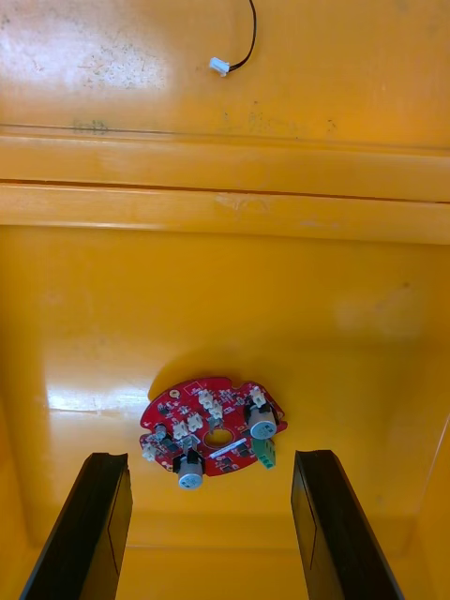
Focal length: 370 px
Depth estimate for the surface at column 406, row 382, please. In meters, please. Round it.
Maybe 0.23 m.

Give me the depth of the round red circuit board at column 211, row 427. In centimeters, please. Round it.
Roughly 23 cm.

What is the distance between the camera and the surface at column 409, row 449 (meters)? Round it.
Looks like 0.25 m.

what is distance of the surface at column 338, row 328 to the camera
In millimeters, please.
Its depth is about 221 mm.

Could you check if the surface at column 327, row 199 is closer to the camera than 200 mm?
yes

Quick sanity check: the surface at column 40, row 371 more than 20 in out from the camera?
no

